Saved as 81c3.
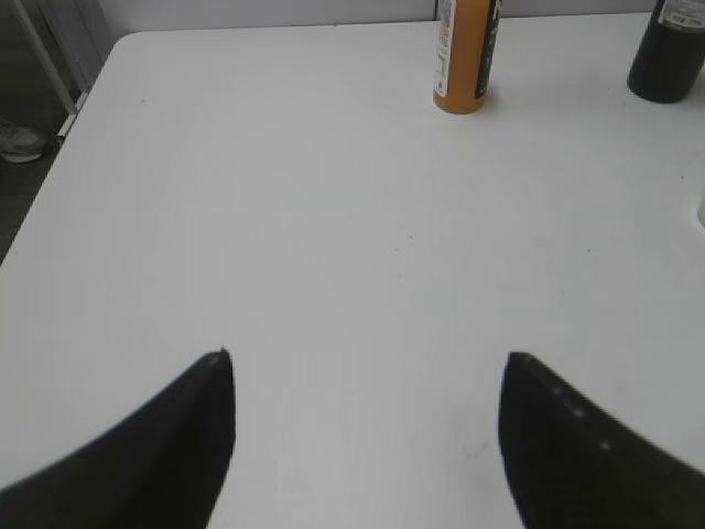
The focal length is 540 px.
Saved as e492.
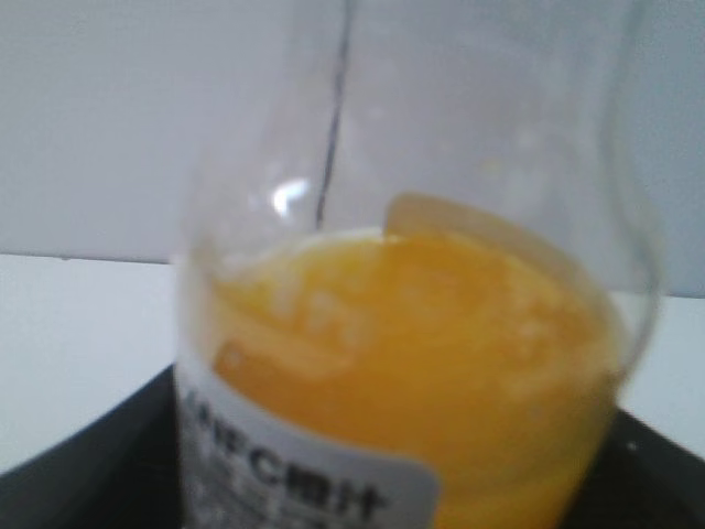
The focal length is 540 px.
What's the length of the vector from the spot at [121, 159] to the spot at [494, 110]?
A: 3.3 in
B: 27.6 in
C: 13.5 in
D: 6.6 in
D
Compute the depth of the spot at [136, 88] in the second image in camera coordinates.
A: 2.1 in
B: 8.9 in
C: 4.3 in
B
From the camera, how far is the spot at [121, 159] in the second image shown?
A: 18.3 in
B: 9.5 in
B
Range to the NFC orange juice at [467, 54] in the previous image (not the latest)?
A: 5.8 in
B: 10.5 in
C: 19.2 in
C
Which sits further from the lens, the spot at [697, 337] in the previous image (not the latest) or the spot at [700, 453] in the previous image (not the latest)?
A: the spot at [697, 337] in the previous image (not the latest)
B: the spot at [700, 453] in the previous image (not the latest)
A
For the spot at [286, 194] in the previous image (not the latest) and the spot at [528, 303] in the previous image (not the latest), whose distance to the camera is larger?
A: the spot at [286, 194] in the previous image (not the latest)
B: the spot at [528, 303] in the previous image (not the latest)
A
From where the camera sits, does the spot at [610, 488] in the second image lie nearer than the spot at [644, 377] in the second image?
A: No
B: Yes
B
